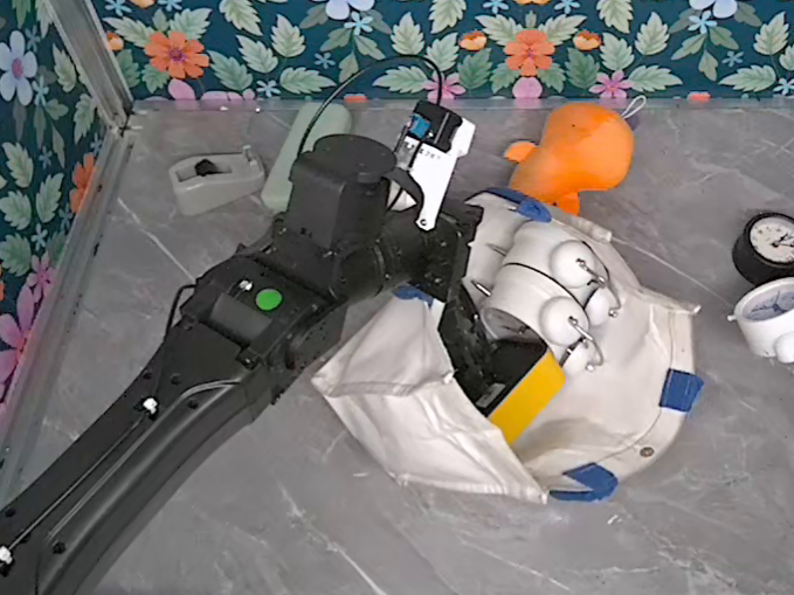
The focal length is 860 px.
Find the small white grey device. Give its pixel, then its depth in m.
(195, 187), 1.092 m
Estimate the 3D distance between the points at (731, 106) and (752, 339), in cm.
46.5
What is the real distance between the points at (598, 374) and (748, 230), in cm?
28.0
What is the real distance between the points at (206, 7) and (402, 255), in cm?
66.3
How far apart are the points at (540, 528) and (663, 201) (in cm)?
45.1
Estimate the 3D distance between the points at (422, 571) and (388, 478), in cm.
10.0
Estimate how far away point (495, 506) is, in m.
0.882
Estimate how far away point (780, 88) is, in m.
1.254
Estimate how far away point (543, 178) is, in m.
1.077
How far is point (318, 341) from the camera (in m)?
0.551
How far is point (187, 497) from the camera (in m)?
0.890
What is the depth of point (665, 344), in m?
0.857
